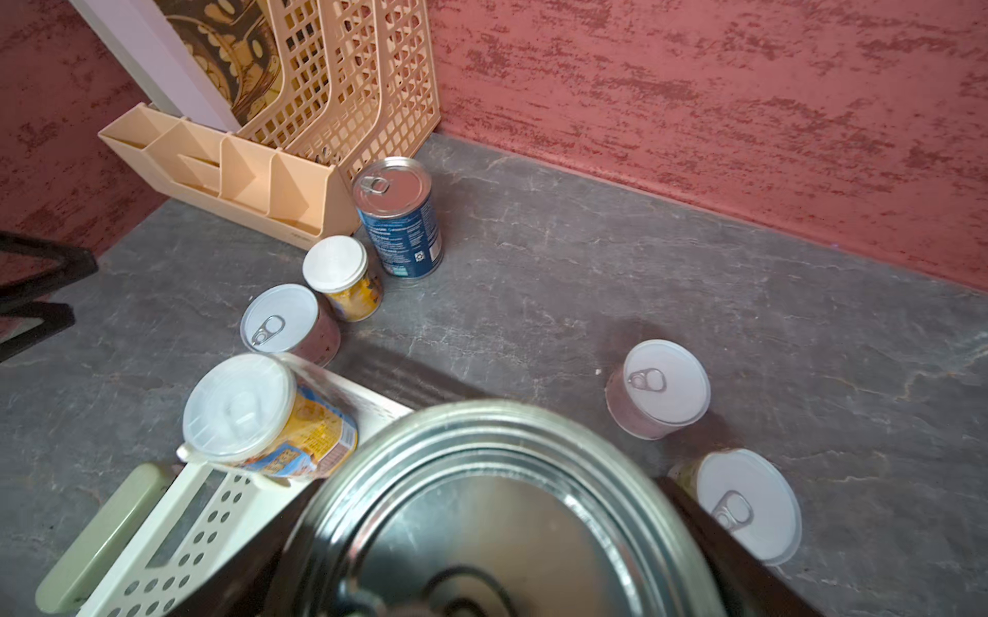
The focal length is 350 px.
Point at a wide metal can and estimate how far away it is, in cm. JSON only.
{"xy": [392, 187], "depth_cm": 37.5}
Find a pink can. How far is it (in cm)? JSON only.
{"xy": [286, 322], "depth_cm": 34.9}
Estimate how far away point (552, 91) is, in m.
0.494
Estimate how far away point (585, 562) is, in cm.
6.8
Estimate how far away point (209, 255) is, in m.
0.468
